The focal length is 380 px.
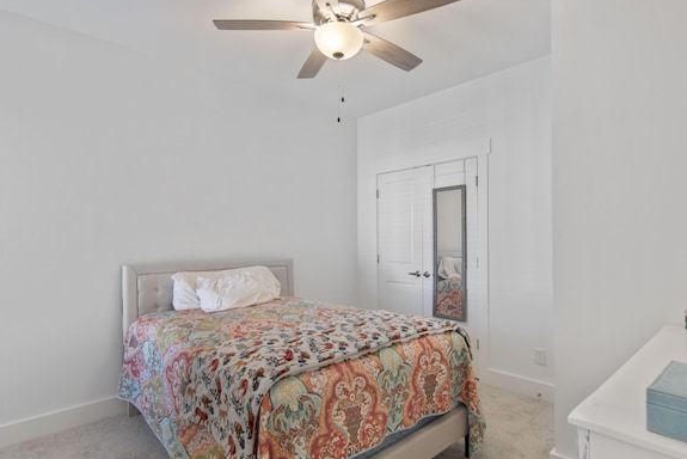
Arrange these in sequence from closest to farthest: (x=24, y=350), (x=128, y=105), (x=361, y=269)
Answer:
(x=24, y=350) < (x=128, y=105) < (x=361, y=269)

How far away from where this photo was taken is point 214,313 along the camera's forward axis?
8.72ft

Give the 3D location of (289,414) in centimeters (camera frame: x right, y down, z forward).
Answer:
(-20, 69, 139)

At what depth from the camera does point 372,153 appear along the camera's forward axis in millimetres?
4406

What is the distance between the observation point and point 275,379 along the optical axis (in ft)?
4.70

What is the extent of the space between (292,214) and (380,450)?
2.61 m

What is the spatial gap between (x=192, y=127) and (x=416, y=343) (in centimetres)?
259

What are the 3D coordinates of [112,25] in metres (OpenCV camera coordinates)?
(-1.57, -1.39, 2.61)

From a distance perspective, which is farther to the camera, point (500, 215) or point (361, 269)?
point (361, 269)

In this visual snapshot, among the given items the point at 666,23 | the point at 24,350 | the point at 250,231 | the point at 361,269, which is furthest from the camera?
the point at 361,269

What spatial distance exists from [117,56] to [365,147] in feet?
8.40

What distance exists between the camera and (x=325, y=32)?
1.94m

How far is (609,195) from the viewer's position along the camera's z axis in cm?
177

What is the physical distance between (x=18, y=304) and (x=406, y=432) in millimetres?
2534

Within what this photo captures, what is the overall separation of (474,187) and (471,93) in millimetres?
865

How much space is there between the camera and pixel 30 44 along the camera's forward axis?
2.53 metres

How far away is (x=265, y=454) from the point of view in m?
1.32

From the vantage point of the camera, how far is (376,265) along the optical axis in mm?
4319

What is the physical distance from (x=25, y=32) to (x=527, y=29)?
11.0 feet

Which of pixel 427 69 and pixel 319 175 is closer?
pixel 427 69

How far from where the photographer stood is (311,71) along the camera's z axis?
8.39 feet

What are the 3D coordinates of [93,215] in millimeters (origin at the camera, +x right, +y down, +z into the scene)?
(-1799, -97, 2727)

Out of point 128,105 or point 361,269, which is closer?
point 128,105
